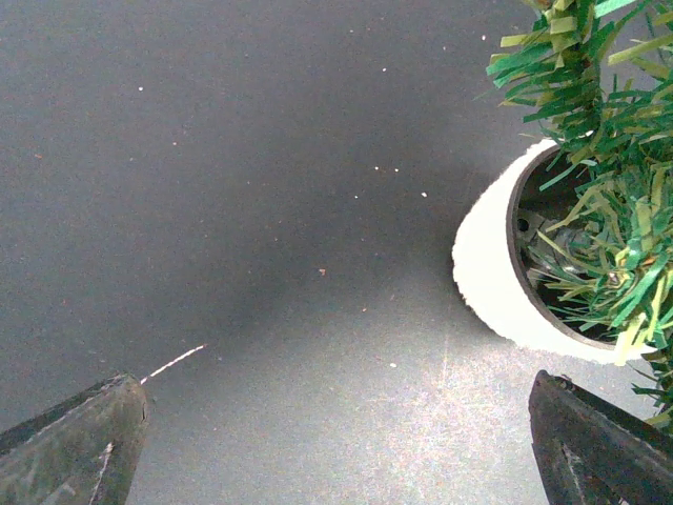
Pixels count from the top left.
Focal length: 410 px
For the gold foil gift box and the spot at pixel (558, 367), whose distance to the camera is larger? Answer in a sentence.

I can't tell, because I don't see any gold foil gift box.

distance from camera to the spot at pixel (42, 327)? Tell me briefly.

191 millimetres from the camera.

Checking: how far is the pot from my camera right now? Tell me briefly.

Looks like 185 millimetres.

